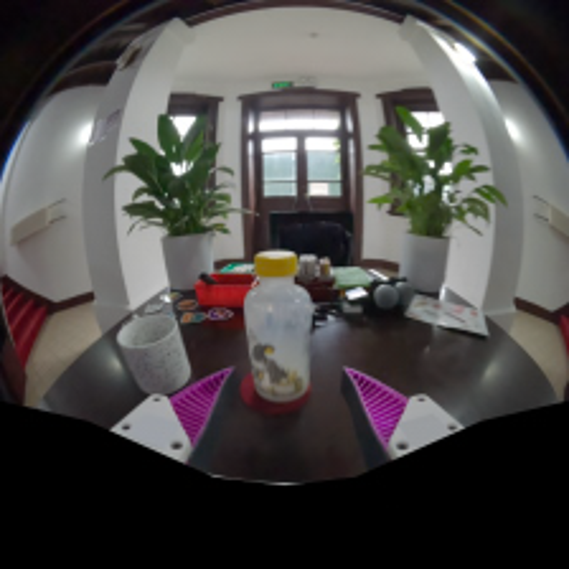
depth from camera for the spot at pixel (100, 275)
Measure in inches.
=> Around 41.6 inches
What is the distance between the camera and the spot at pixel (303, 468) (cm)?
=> Around 14.9 centimetres
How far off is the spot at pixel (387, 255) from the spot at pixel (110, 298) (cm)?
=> Around 353.9 centimetres
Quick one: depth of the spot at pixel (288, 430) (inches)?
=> Around 7.7 inches
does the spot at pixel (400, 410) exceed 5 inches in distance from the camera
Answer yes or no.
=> No
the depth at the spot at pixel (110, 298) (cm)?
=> Around 110.3 centimetres
